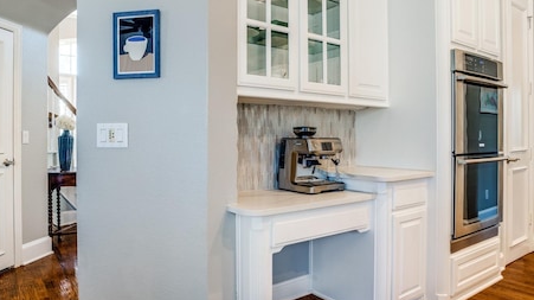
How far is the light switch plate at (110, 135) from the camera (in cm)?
178.1
